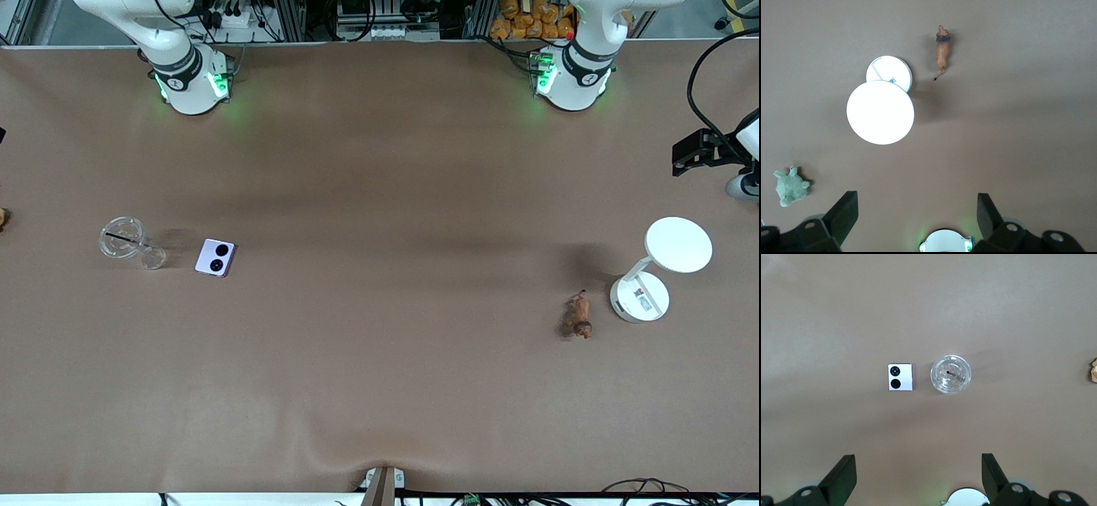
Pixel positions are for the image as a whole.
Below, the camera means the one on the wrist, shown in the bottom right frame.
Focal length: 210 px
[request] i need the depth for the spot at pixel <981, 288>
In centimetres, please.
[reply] About 60.7 cm.
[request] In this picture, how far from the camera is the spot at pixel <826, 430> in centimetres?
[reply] Roughly 74.4 cm from the viewpoint.
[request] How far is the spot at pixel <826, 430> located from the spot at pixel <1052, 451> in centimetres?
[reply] About 75.7 cm.
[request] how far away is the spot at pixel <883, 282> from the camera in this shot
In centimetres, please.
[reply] I'd say 63.2 cm.
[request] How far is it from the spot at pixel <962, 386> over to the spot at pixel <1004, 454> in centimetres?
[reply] Around 33.3 cm.
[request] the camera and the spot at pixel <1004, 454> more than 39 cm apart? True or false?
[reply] True.
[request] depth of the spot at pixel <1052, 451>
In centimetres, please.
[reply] The camera is 67.8 cm from the spot at pixel <1052, 451>.
